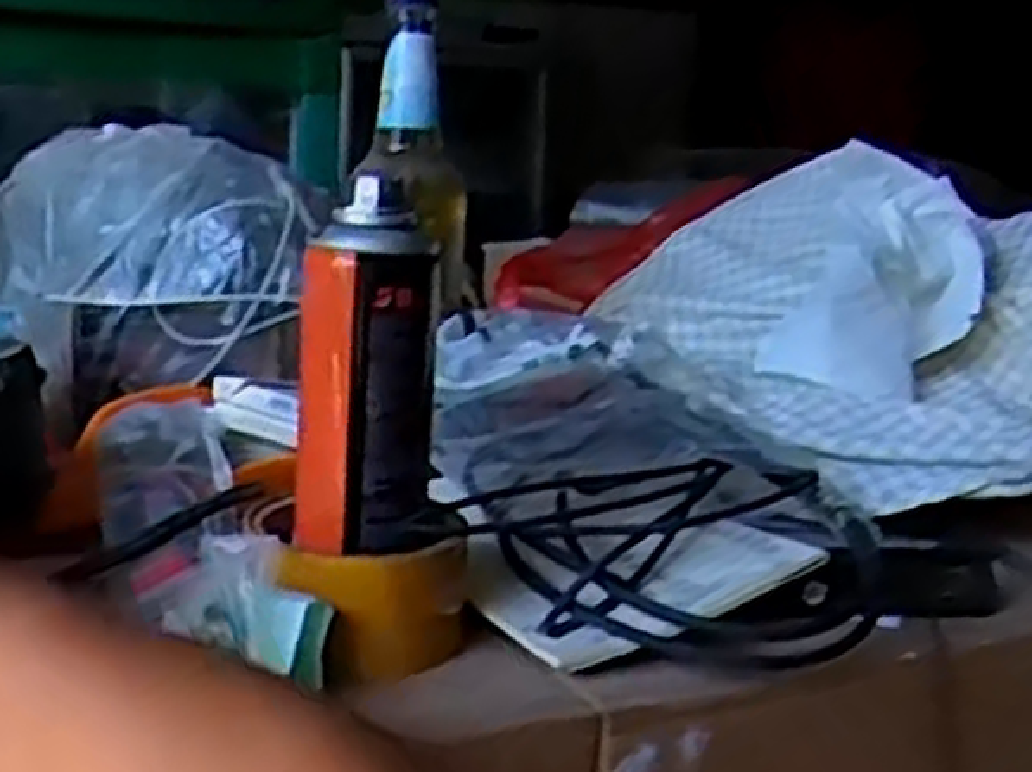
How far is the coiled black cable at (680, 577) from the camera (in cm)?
59.2
